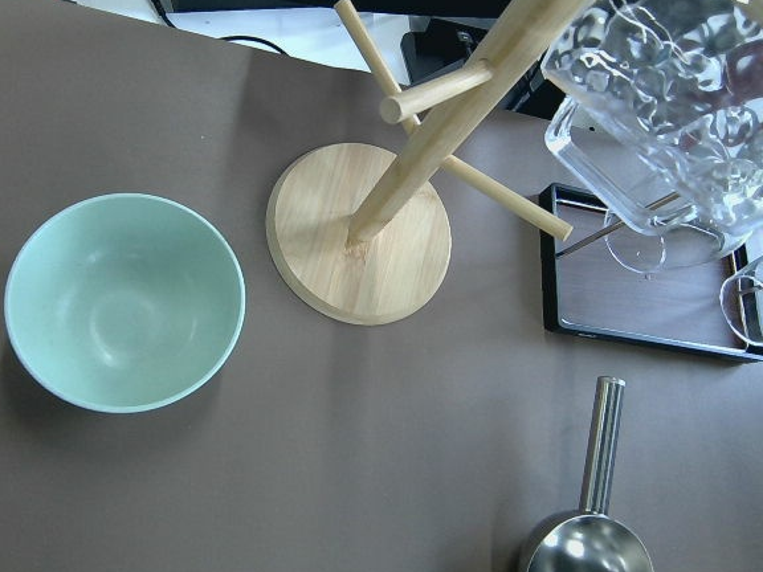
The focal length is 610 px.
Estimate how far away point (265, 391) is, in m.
0.420
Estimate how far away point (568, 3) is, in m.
0.235
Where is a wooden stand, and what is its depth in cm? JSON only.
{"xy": [359, 233], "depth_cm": 45.4}
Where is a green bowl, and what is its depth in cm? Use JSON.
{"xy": [125, 302], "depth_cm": 40.1}
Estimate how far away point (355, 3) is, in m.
0.518
